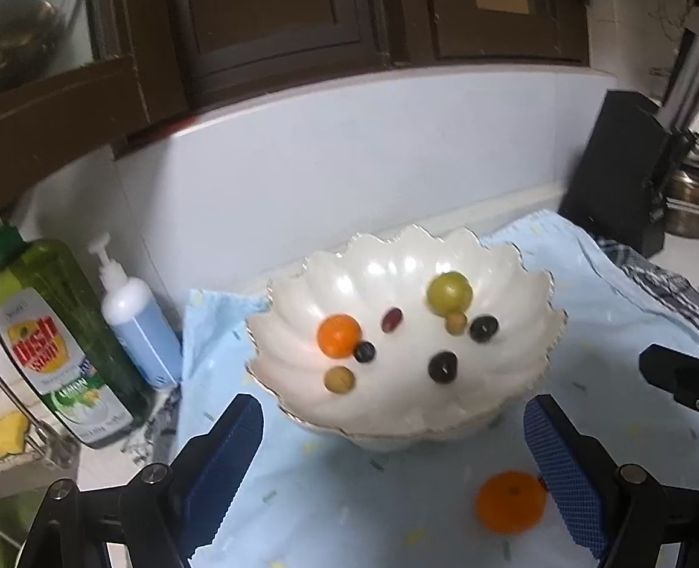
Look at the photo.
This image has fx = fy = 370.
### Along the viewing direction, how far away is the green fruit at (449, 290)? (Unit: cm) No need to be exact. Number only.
36

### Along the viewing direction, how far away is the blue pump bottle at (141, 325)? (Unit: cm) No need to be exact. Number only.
33

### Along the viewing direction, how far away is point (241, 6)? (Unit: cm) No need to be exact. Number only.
39

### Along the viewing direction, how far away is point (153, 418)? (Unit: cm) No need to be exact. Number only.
34

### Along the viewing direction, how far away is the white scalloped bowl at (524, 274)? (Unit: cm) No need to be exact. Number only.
34

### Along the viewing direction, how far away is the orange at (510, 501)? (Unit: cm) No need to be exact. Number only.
19

